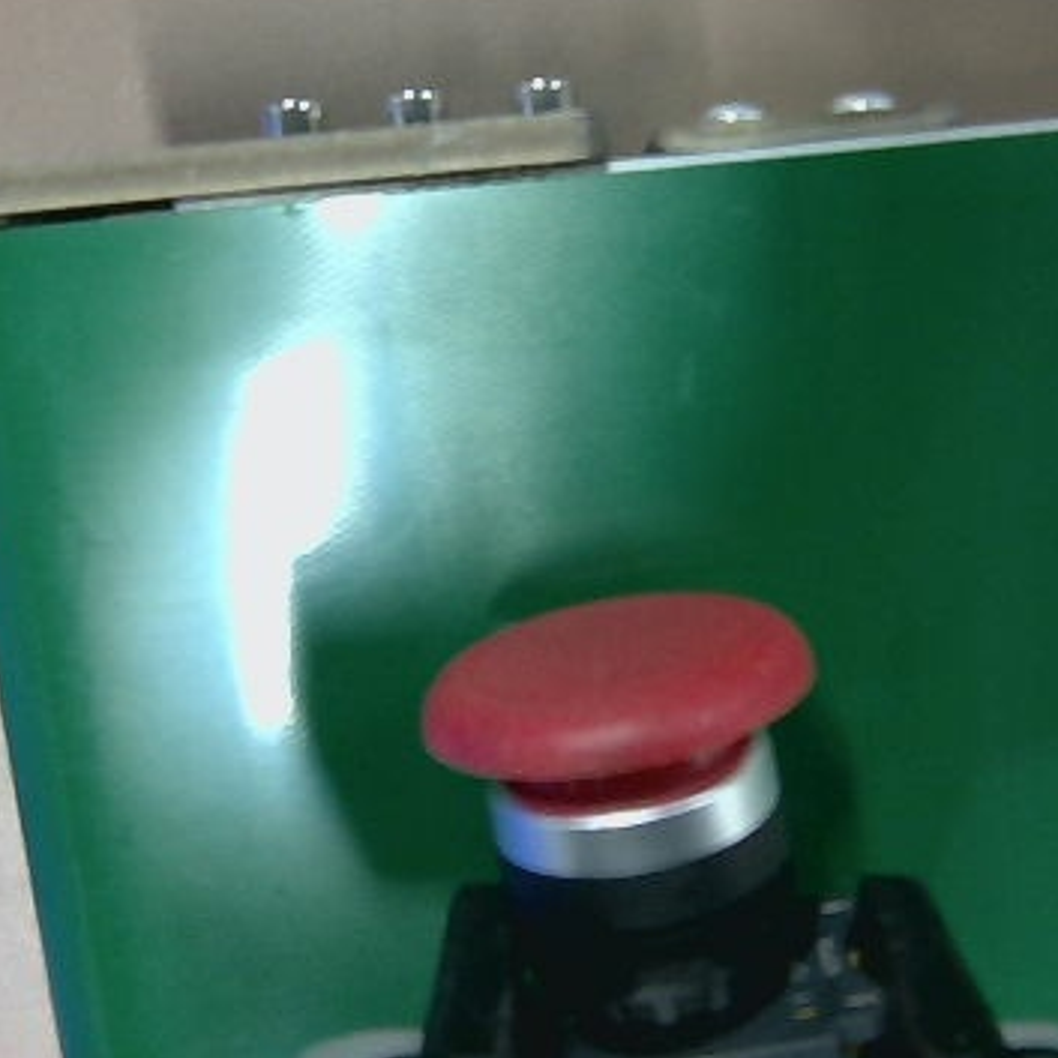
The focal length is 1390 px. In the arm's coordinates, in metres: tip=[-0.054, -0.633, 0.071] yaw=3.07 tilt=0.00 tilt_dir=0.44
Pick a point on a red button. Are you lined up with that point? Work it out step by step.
Red button: pixel (657, 681)
Going straight down, the gripper lands at: (709, 962)
Offset right in the picture ≈ -0.006 m
Offset up in the picture ≈ 0.038 m
Picture right, in the arm's axes = (cos(yaw), sin(yaw)) = (cos(3.07), sin(3.07)) = (-0.997, 0.072)
Picture up, in the arm's axes = (-sin(yaw), cos(yaw)) = (-0.072, -0.997)
Move = offset right · picture right + offset up · picture up = -0.006 · (-0.997, 0.072) + 0.038 · (-0.072, -0.997) = (0.003, -0.038) m
Target = tip + move = (-0.054, -0.633) + (0.003, -0.038) = (-0.051, -0.671) m
Distance to move = √(0.003² + (-0.038)²) = 0.038 m
Lined up (within 0.02 m)? 0.038 ≥ 0.02, so no
